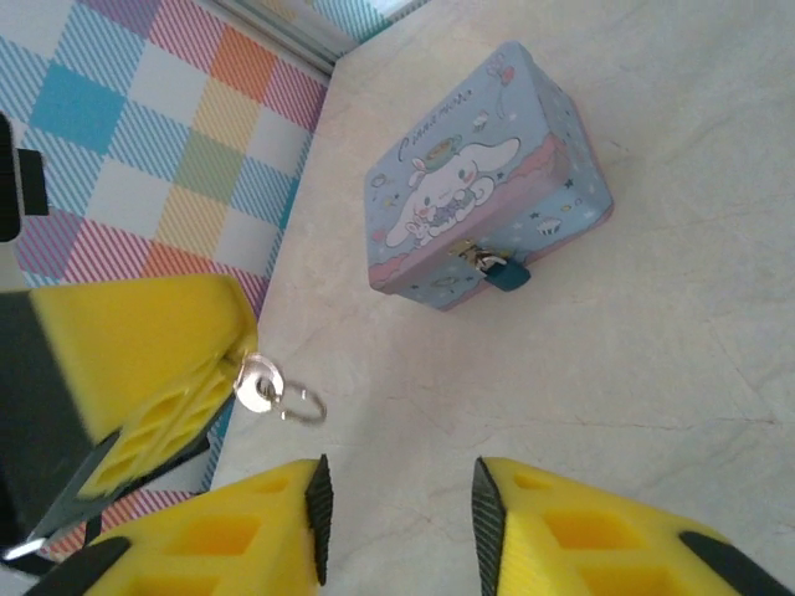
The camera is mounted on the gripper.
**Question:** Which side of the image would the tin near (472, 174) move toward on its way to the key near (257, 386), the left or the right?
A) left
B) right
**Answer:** A

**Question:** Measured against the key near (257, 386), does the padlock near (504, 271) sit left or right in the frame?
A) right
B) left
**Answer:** A

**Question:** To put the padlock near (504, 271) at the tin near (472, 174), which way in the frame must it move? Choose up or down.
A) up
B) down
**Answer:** A

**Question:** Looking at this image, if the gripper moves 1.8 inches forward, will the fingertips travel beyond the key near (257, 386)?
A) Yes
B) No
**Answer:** A

